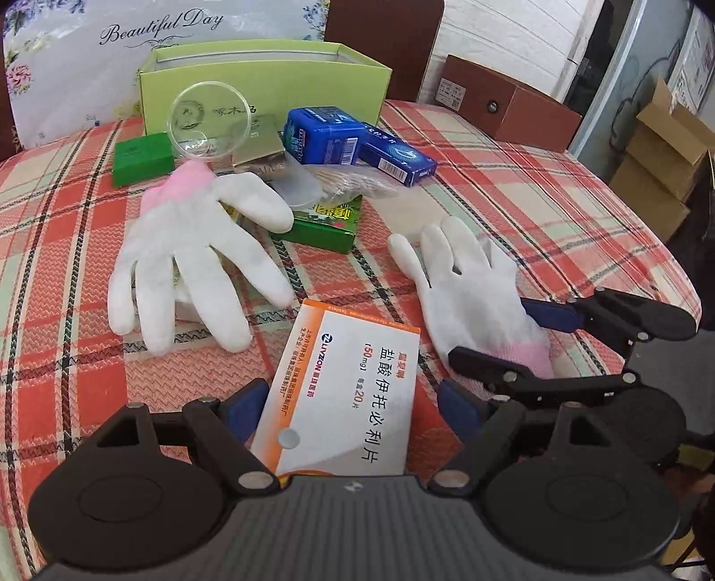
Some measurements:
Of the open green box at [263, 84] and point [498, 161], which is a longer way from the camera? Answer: point [498, 161]
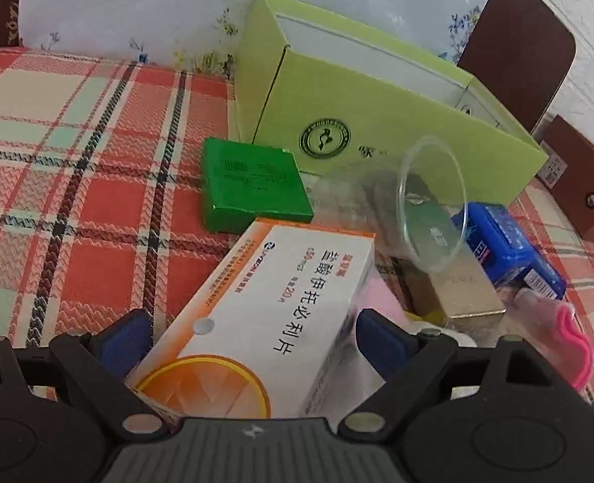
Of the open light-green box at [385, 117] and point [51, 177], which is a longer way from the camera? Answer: open light-green box at [385, 117]
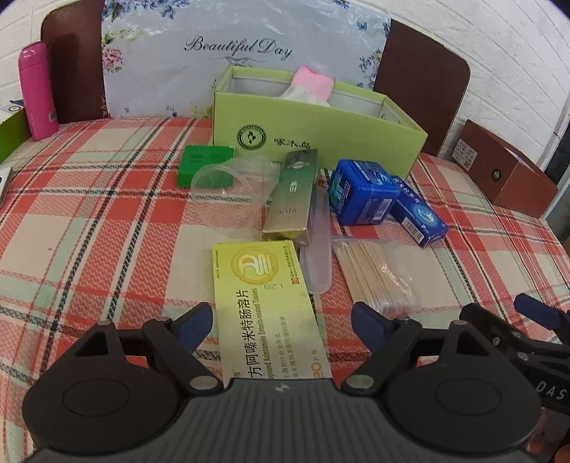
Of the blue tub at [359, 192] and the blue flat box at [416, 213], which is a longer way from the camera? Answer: blue flat box
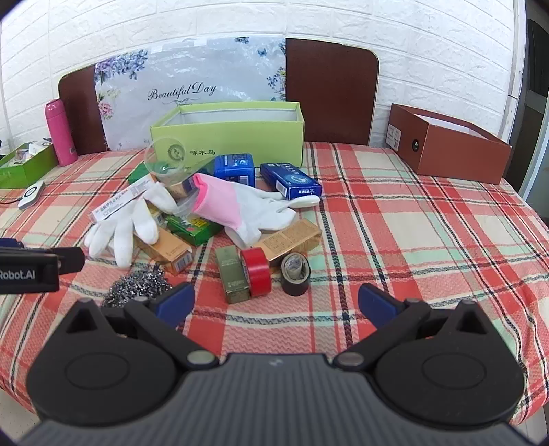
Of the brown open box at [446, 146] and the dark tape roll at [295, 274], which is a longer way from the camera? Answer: brown open box
